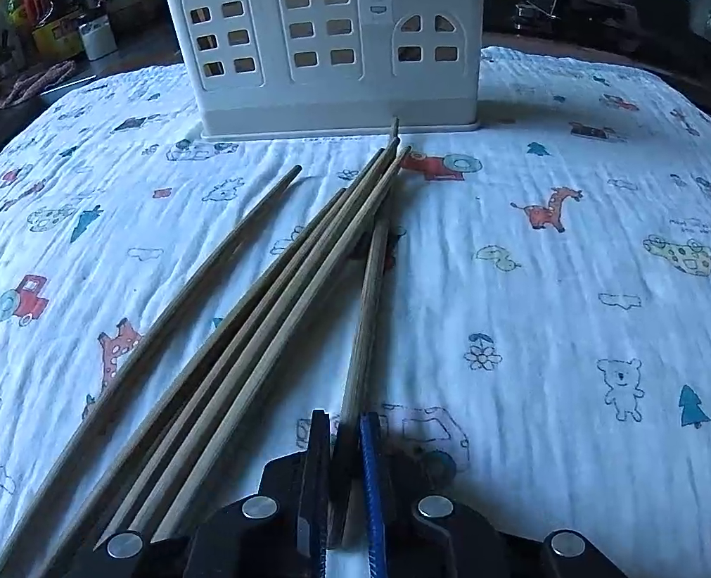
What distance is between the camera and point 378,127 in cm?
26.3

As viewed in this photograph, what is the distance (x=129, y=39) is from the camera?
729 millimetres

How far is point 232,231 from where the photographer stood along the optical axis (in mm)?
194

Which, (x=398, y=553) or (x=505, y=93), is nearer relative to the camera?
(x=398, y=553)

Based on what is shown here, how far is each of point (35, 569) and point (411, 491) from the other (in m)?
0.131

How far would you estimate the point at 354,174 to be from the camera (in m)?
0.229

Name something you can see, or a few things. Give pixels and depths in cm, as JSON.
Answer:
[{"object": "white perforated utensil holder", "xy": [334, 42], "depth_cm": 22.4}]

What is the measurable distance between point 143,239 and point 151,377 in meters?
0.089

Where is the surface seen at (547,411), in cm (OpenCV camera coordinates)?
(6.4, 4.0, 13.0)

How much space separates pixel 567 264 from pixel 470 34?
0.489 feet

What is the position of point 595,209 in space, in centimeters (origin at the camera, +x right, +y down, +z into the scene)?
(12.7, -4.4, 20.3)

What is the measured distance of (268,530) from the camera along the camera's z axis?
0.234ft

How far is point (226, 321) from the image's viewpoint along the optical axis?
0.157m

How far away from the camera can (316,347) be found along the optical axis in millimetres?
152

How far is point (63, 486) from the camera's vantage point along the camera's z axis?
11.6 centimetres

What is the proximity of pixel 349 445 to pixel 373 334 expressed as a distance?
0.044 meters

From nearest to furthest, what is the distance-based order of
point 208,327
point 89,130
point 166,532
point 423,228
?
point 166,532 → point 208,327 → point 423,228 → point 89,130

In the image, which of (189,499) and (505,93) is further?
(505,93)
